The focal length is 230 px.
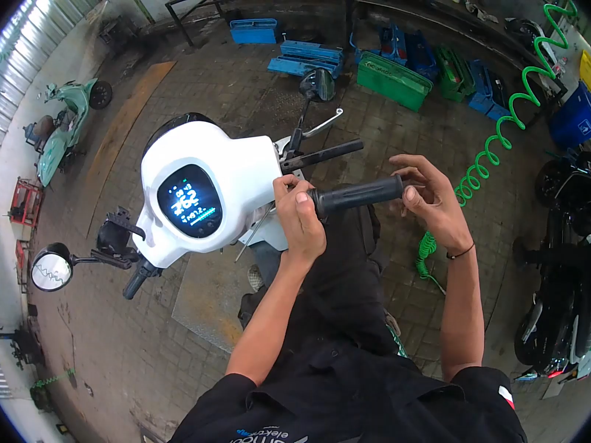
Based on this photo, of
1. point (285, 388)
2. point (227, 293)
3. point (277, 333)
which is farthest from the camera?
point (227, 293)

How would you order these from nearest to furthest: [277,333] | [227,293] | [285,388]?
1. [285,388]
2. [277,333]
3. [227,293]

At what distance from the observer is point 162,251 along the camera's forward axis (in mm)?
393

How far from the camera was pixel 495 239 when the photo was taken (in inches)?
42.69

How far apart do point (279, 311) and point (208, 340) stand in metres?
1.308

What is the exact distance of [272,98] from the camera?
1.612 m

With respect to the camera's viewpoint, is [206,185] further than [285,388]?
Yes

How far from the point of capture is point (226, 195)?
0.370 meters

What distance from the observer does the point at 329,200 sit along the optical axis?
31.1 centimetres

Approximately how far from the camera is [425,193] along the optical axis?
314 millimetres

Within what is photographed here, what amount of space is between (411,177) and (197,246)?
15.17 inches

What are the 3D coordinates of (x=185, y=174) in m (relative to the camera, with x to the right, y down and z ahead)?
(-0.192, -0.081, 0.359)

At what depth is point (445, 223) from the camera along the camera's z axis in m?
0.245

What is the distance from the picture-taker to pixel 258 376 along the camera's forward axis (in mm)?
338

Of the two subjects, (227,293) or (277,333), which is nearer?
(277,333)

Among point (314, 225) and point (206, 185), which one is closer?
point (314, 225)

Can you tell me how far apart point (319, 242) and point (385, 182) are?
124 mm

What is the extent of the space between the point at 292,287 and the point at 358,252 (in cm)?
22.8

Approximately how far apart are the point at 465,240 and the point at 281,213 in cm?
27.2

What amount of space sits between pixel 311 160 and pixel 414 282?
3.892ft

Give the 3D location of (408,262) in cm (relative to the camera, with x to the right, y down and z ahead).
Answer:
(68.5, 24.9, 125.2)

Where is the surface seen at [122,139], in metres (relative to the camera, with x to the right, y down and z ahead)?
(-1.922, -0.903, 1.876)

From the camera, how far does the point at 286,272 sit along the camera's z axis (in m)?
0.352
